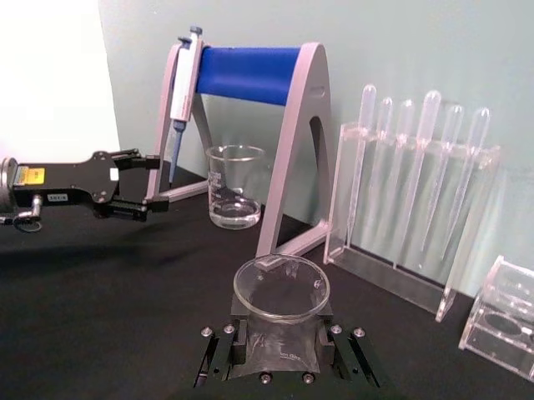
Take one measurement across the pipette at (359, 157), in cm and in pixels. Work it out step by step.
Real size ≈ 20.5 cm
Endpoints: (347, 244), (370, 85)
Apparent size = √((370 - 347)² + (244 - 85)²) = 161 px
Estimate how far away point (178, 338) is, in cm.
31.8
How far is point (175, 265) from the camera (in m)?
0.428
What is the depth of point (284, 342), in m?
0.140
